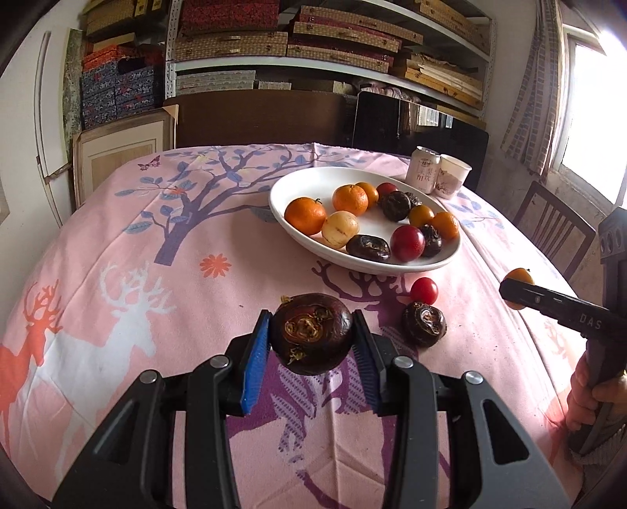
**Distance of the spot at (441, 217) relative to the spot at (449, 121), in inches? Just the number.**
48.5

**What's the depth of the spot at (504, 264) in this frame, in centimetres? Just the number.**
28.6

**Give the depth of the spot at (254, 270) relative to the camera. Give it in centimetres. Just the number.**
23.0

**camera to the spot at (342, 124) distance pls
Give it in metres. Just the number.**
1.071

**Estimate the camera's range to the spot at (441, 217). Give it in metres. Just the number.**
0.268

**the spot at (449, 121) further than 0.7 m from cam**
yes

